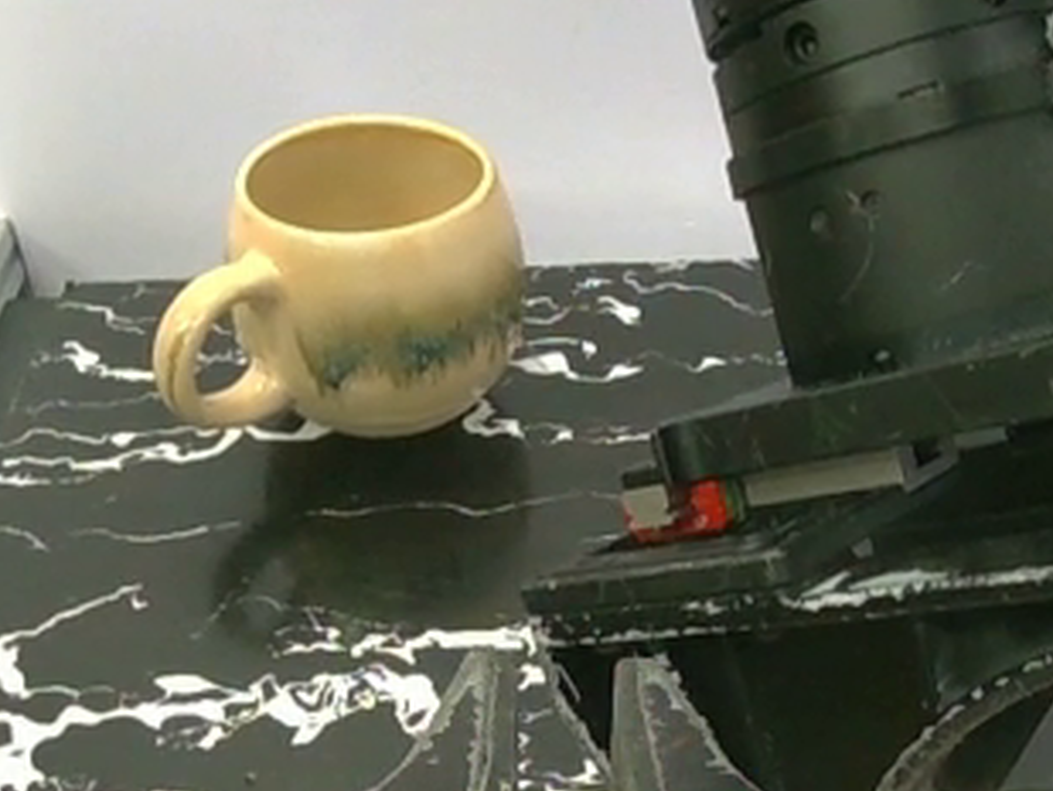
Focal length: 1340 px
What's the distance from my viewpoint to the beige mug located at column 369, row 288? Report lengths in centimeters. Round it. 41
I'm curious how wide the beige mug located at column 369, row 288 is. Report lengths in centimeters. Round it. 9
